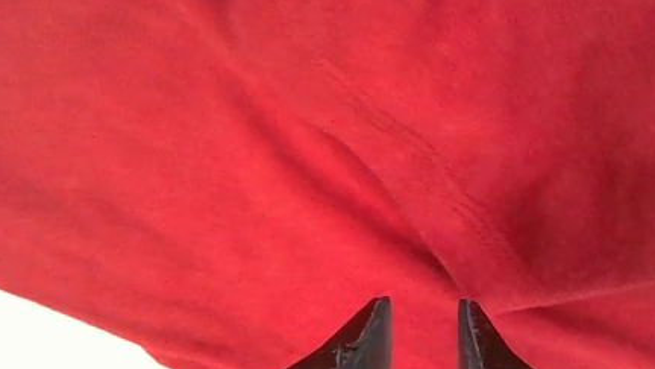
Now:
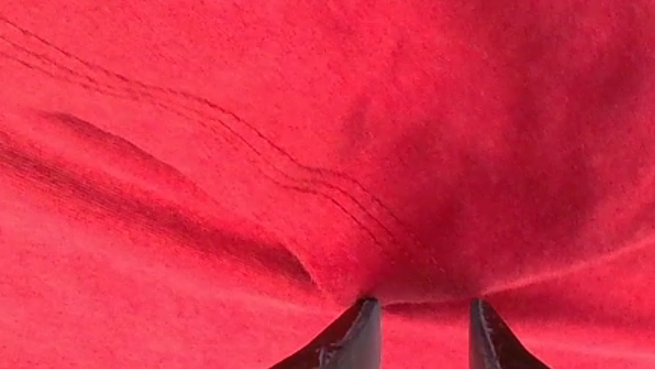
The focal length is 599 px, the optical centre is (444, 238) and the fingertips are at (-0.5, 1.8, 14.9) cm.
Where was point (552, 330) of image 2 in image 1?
[598, 347]
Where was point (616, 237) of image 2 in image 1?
out of view
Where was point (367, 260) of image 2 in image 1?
[479, 263]
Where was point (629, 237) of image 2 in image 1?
out of view
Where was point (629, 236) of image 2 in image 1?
out of view
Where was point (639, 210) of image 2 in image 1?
out of view
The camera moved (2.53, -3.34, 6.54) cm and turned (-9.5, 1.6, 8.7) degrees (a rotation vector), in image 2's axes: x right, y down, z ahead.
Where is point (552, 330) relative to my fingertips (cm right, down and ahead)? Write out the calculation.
Same point in image 1: (598, 347)
Lens distortion: small
With the camera's turn undone = (598, 347) rotated by (9.5, -1.6, -8.7) degrees = (585, 224)
Shift in y = 224 - 330 = -106 px
Pixels from centre = 224 - 238 = -14 px
Depth = (focal length * move down - pixels from centre * move ahead) / shift = (599 * (-3.34) - (-14) * 6.54) / (-106) = (-2000.66 - (-91.56)) / (-106) = -1909.1 / (-106) = 18.0 cm
Right of the camera = (x - centre x) * depth / focal length = (552 - 444) * 18.0 / 599 = 3.2 cm
Down from the camera = (y - centre y) * depth / focal length = (330 - 238) * 18.0 / 599 = 2.8 cm
Offset = (right, down, depth) - fingertips = (3.2, 2.8, 18.0) - (-0.5, 1.8, 14.9) = (3.7, 1.0, 3.1) cm
Would the fingertips close on that exact spot? no
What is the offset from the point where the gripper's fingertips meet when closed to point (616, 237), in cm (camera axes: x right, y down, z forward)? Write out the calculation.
Same point in image 1: out of view, so can't triangulate
Estimated depth ~ 14.7 cm
Right of the camera = (x - centre x) * depth / focal length = (616 - 444) * 14.7 / 599 = 4.2 cm
Down from the camera = (y - centre y) * depth / focal length = (237 - 238) * 14.7 / 599 = 0.0 cm
Offset = (right, down, depth) - fingertips = (4.2, 0.0, 14.7) - (-0.5, 1.8, 14.9) = (4.7, -1.8, -0.2) cm
Would the fingertips close on that exact spot? maybe
